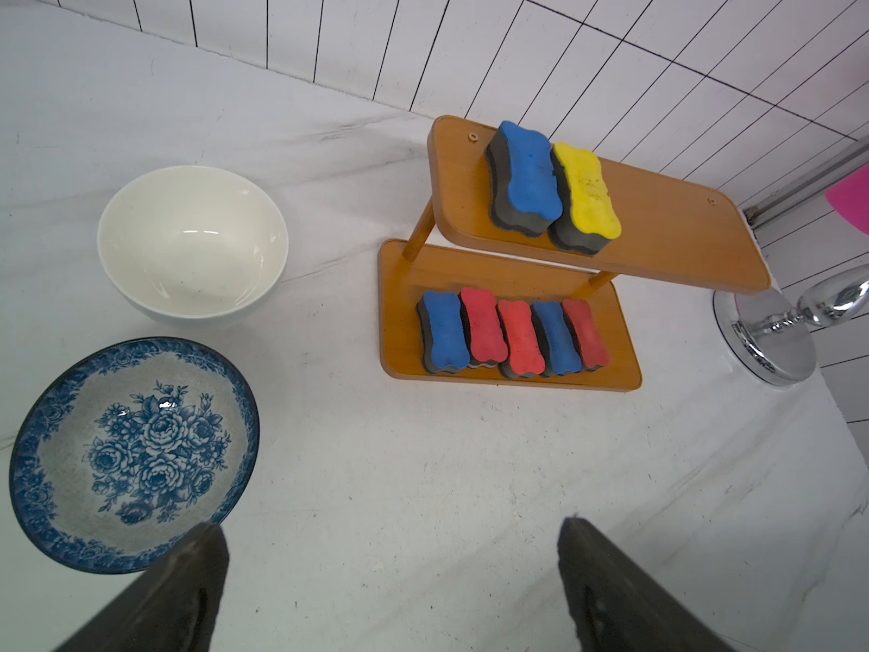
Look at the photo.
The side of the gripper that the plain white bowl at (x=191, y=242) is on is the left.
The lateral shift required before the jaws line up with the yellow foam eraser at (x=584, y=192) is 126 millimeters right.
The approach-axis offset between the TCP and the blue-flowered porcelain bowl at (x=136, y=451) is 116 millimeters.
Getting the fingertips onto the blue foam eraser at (x=528, y=171) requires moving 89 millimeters right, 67 millimeters up and 175 millimeters forward.
Taken left-right from the claw, the blue-flowered porcelain bowl at (x=136, y=451) is located 160 millimeters left.
Measured from the camera, the yellow foam eraser at (x=584, y=192) is 229 millimeters away.
